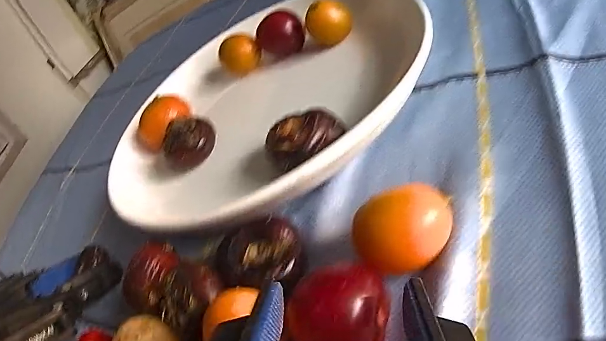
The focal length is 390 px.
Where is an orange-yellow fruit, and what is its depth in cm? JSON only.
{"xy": [403, 227], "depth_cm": 14.2}
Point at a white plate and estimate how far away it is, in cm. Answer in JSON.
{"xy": [364, 77], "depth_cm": 25.1}
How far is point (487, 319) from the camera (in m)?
0.13
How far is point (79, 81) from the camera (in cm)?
121.9
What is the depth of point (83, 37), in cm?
121.4
